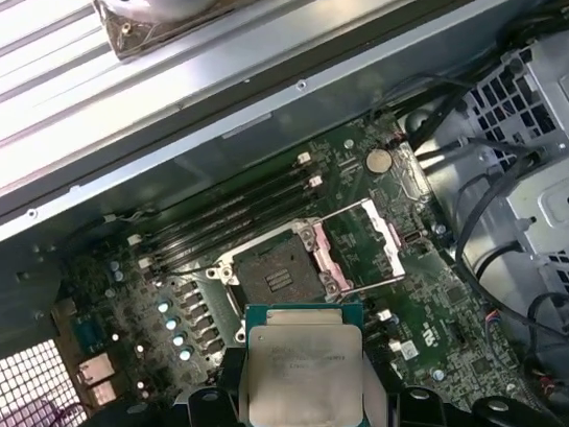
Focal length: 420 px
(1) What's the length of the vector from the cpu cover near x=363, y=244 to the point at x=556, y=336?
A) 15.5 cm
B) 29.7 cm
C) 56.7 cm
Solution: A
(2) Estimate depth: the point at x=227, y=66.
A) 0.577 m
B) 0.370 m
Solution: B
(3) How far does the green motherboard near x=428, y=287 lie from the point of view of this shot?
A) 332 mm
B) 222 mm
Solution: A
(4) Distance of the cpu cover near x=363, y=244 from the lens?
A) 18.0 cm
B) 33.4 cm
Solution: B
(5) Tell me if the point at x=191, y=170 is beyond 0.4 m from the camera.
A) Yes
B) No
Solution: B
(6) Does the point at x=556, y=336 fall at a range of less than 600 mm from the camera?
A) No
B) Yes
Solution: B
